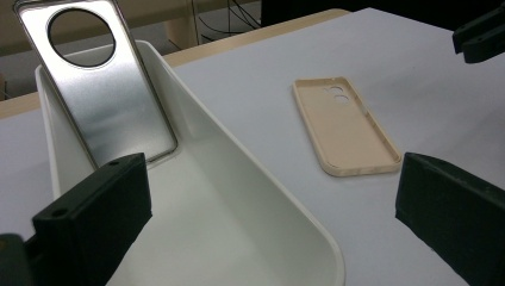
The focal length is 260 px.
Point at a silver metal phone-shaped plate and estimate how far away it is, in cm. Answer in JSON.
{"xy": [106, 92], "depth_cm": 24.3}
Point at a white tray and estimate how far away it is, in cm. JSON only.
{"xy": [230, 234], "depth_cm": 20.8}
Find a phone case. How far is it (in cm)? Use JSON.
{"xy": [356, 151], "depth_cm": 27.3}
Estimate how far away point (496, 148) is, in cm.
28.0
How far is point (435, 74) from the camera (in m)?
0.395
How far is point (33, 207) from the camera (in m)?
0.229
